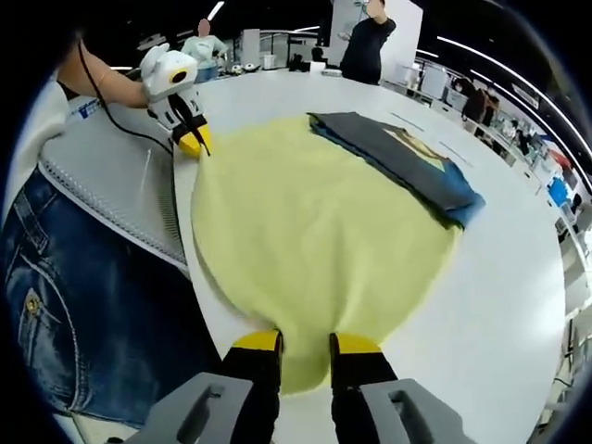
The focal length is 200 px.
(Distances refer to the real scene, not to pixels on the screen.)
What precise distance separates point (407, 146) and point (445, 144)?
221mm

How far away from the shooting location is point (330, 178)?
217 millimetres

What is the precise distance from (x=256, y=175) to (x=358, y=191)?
116 millimetres

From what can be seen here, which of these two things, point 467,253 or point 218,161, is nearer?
point 467,253

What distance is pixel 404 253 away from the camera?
151 millimetres

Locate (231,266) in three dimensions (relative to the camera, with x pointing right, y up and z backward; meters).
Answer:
(-0.051, -0.034, -0.146)

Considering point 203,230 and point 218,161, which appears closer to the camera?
point 203,230

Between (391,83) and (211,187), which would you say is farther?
(391,83)

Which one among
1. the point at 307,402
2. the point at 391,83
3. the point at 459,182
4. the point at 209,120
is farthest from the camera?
the point at 391,83

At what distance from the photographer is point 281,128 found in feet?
1.020

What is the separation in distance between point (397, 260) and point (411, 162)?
189 mm

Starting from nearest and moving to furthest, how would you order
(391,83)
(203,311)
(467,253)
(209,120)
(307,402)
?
(307,402) → (203,311) → (467,253) → (209,120) → (391,83)

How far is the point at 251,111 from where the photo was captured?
0.402 metres

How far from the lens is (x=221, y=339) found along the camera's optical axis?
0.360 ft

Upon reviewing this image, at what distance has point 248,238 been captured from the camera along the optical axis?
0.162 metres

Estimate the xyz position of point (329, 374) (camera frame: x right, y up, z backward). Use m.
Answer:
(0.019, -0.091, -0.091)

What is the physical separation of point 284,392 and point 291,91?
0.745 m

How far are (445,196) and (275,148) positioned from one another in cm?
24.0

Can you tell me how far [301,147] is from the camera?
26.5 cm

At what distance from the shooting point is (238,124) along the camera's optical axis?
0.343 meters

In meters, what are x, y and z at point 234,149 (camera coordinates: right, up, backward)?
(-0.090, 0.107, -0.265)

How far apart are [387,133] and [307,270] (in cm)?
31.9

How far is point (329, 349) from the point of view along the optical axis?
4.09 inches
